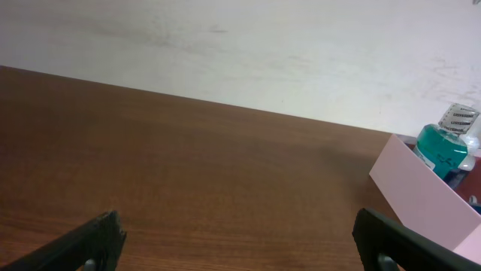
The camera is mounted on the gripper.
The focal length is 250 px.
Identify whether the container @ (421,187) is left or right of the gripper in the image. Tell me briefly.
Right, that's it.

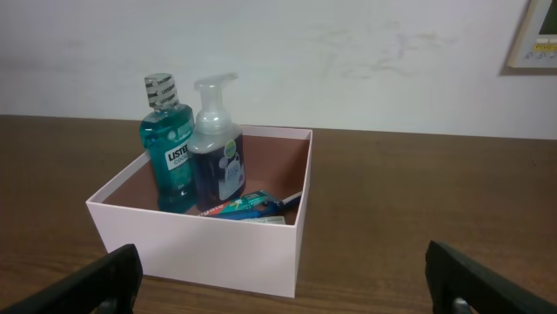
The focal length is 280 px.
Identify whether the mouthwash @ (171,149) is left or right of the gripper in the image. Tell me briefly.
Left, that's it.

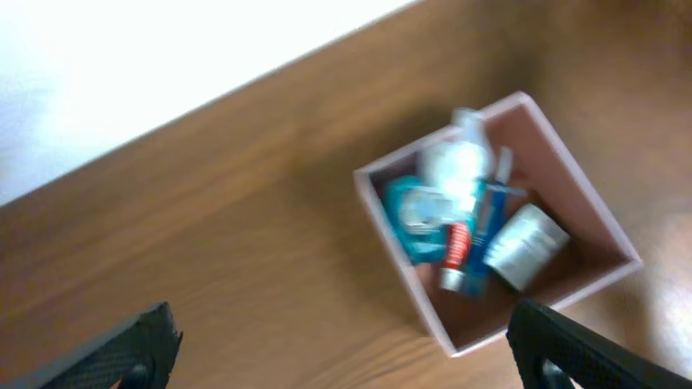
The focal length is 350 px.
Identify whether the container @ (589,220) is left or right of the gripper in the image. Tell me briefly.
Right, that's it.

